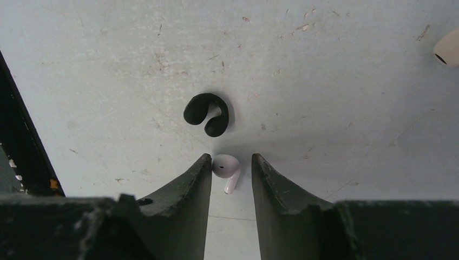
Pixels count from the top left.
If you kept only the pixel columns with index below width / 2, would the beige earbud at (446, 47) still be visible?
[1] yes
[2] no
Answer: [2] no
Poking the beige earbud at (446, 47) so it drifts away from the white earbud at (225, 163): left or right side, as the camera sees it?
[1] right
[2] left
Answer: [2] left
